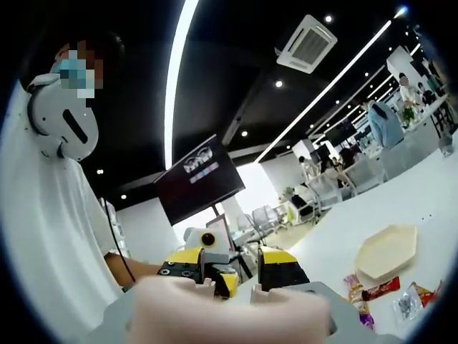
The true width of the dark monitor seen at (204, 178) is fourteen inches.
